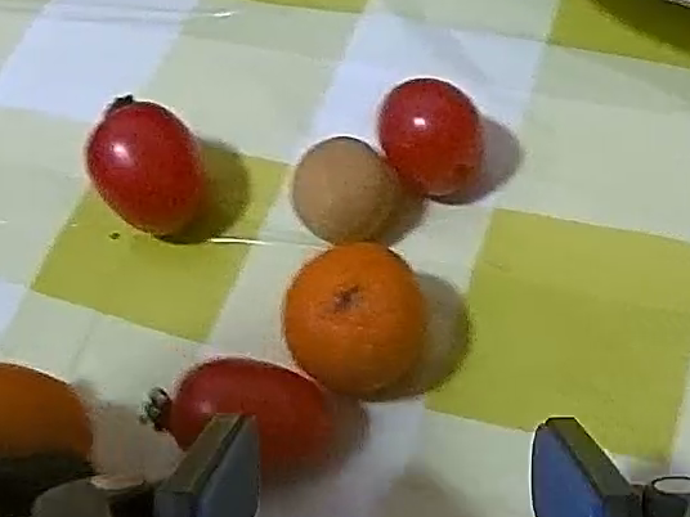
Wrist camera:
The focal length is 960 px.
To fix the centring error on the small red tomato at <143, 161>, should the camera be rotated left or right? left
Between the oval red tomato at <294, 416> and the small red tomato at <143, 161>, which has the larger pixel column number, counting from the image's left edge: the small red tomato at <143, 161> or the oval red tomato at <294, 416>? the oval red tomato
